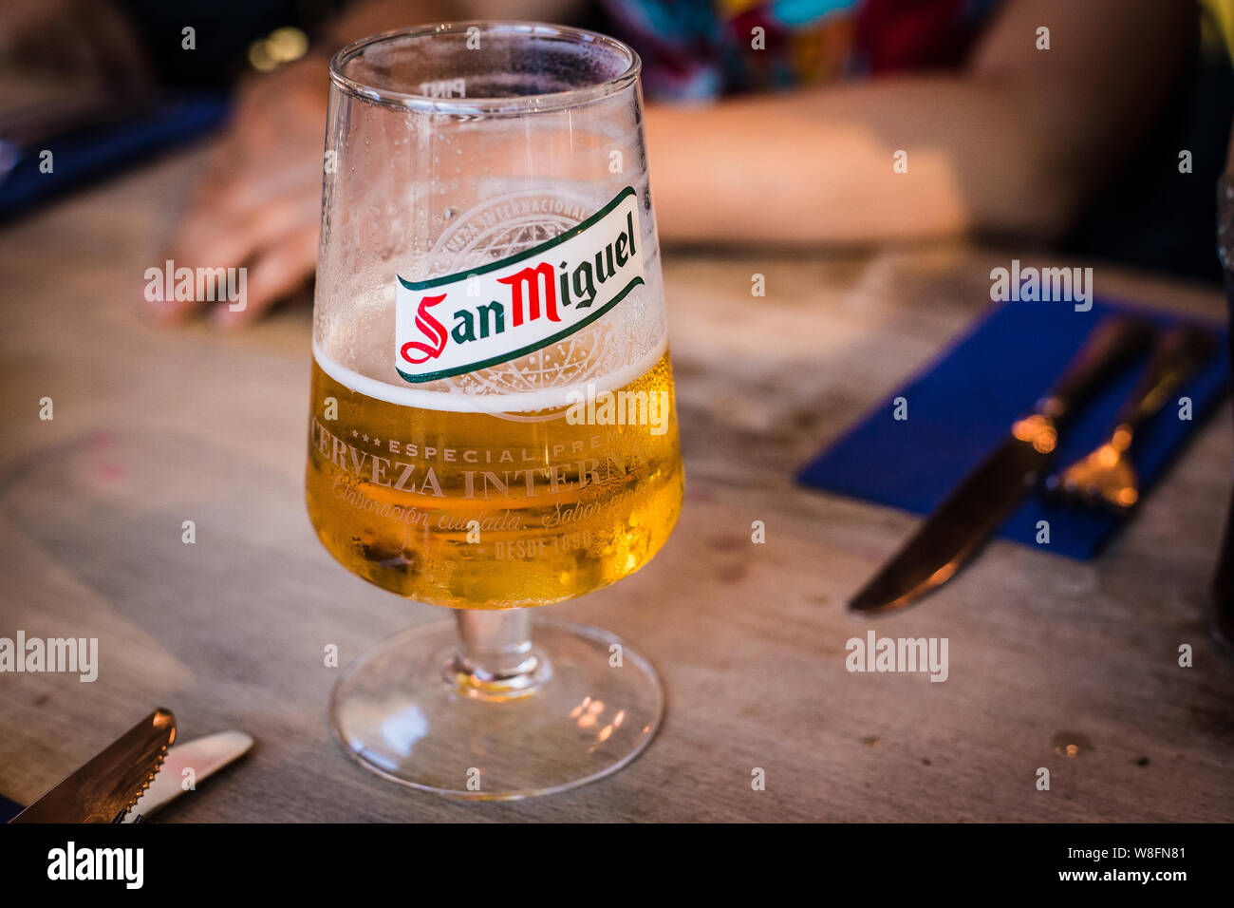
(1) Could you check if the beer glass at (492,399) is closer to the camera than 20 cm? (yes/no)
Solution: No
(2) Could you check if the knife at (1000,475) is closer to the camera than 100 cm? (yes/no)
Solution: Yes
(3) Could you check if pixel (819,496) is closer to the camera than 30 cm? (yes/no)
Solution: No
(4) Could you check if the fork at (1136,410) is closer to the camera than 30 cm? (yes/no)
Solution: No
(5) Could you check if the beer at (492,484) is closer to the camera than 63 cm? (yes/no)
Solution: Yes
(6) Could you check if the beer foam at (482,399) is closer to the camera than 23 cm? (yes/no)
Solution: No
